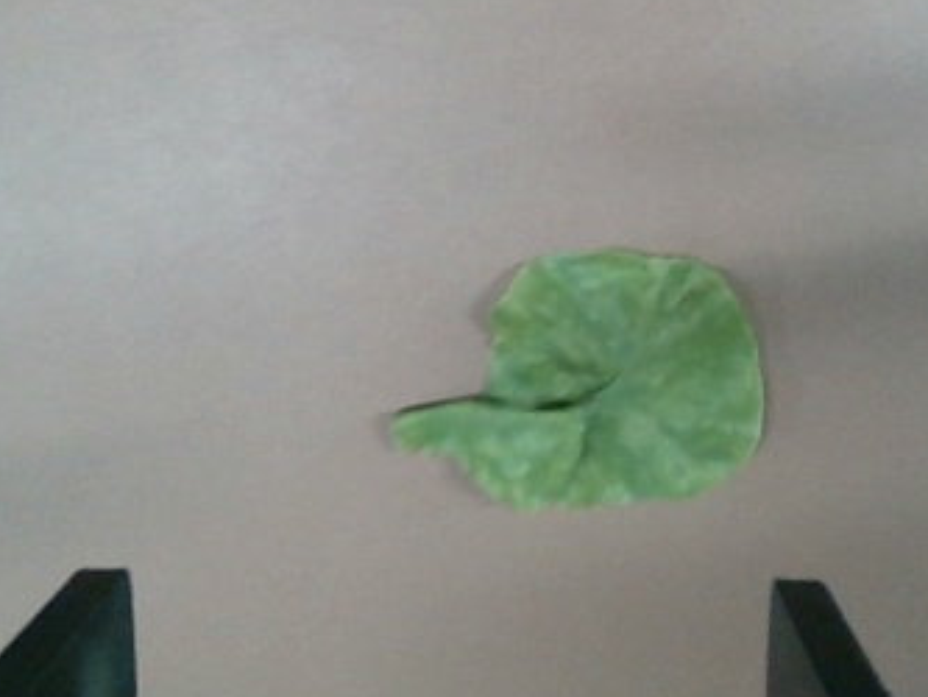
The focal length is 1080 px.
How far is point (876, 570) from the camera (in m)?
0.443
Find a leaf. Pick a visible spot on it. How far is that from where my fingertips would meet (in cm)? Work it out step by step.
Where the fingertips would meet: pixel (453, 632), depth ≈ 16.4 cm
Leaf: pixel (594, 416), depth ≈ 43.0 cm
Forward = object depth - fingertip depth = 43.0 - 16.4 = 26.6 cm
Right of the fingertips ≈ 4.0 cm
Down from the fingertips ≈ 1.4 cm
Straight-line distance = √(forward² + right² + down²) = √(26.6² + 4.0² + 1.4²) = 26.9 cm
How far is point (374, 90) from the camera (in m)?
0.427
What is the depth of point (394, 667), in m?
0.444
